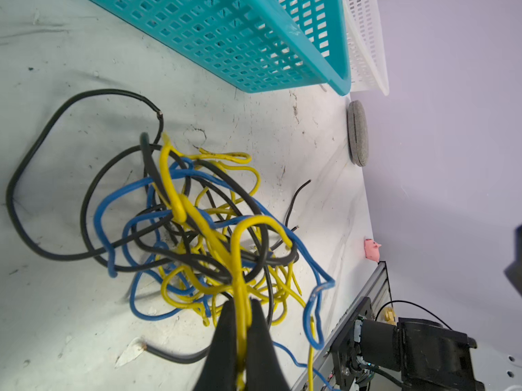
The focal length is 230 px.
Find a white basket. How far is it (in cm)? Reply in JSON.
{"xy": [361, 11], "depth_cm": 49.2}
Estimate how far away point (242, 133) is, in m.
0.257
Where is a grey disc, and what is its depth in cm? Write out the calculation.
Location: (356, 119)
Opposite edges: (356, 100), (359, 165)
Span in pixels = √((359 - 356)² + (165 - 100)²) = 65 px
Real span ≈ 15.6 cm
Depth = focal length · real span / span in pixels = 230 · 15.6 / 65 = 55.2 cm
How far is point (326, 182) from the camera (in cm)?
42.0
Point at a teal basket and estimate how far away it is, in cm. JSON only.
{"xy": [240, 31], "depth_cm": 15.8}
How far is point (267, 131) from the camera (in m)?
0.297
